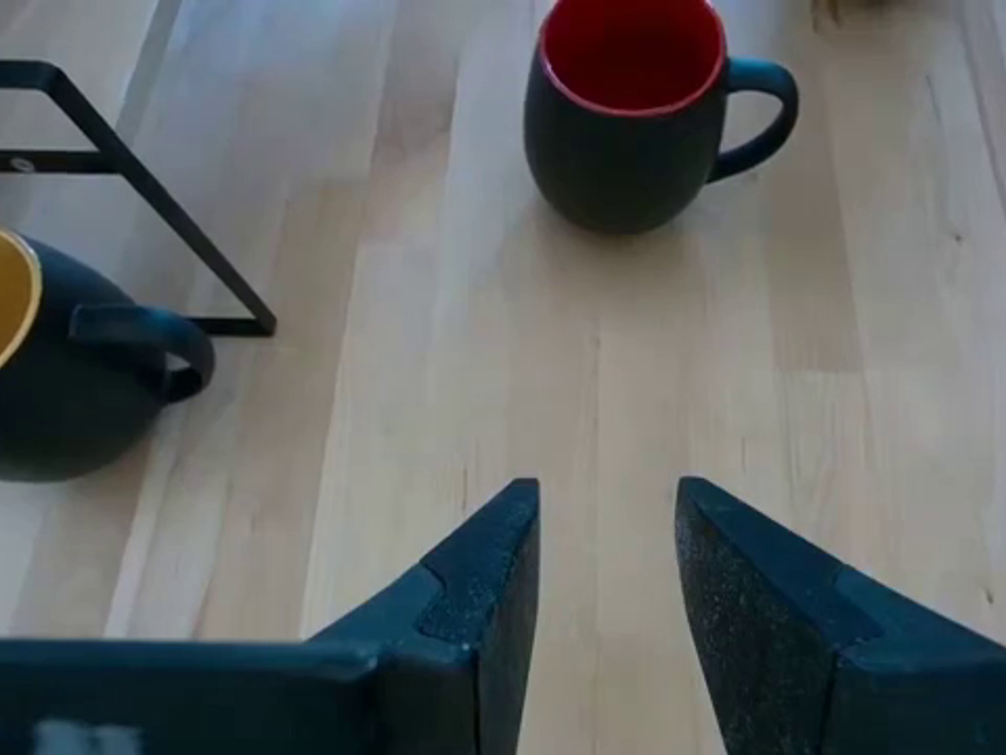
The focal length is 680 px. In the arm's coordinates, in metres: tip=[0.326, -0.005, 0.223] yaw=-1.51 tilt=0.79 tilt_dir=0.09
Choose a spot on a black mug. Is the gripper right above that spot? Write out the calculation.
Black mug: pixel (22, 380)
Spot straight below the gripper: (578, 631)
Gap right in the picture ≈ -0.217 m
Gap up in the picture ≈ 0.083 m
Picture right, in the arm's axes = (cos(yaw), sin(yaw)) = (cos(-1.51), sin(-1.51)) = (0.061, -0.998)
Picture up, in the arm's axes = (-sin(yaw), cos(yaw)) = (0.998, 0.061)
Move = gap right × picture right + gap up × picture up = -0.217 × (0.061, -0.998) + 0.083 × (0.998, 0.061) = (0.070, 0.222) m
Target = tip + move = (0.326, -0.005) + (0.070, 0.222) = (0.396, 0.217) m
Distance to move = √(0.070² + 0.222²) = 0.233 m
Lined up (within 0.02 m)? 0.233 ≥ 0.02, so no
